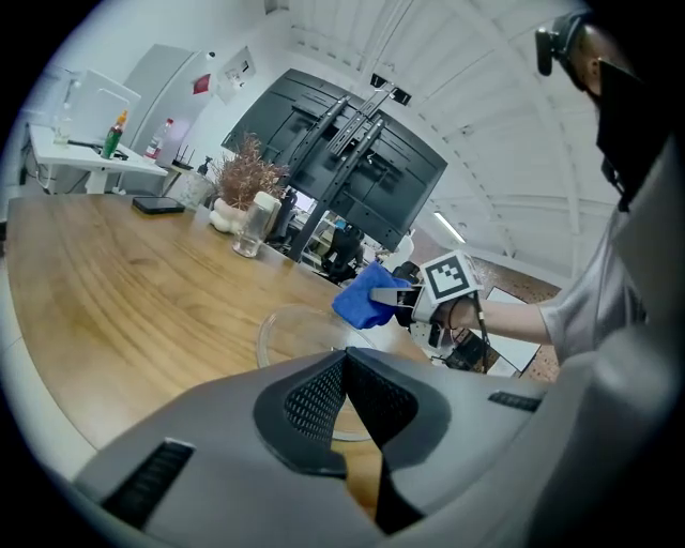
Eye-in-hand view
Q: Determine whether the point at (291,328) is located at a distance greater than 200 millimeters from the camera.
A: yes
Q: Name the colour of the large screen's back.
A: Black
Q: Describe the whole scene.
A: A wooden table with rounded ends stands in a bright white room, with a clear round dish, a vase of dried reddish-brown stems and a glass container on it. A person on the right wears a gripper device with a square black-and-white marker on it, and it holds a blue cloth over the table. Behind the table are the back of a large black screen on a stand and a white side table with bottles.
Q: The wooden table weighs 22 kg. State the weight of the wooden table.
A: The wooden table weighs 22 kg.
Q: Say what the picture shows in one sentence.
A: A fisheye view from a gripper shows a person using another gripper to hold a blue cloth over a wooden table.
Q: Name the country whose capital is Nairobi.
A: Nairobi is the capital of Kenya.
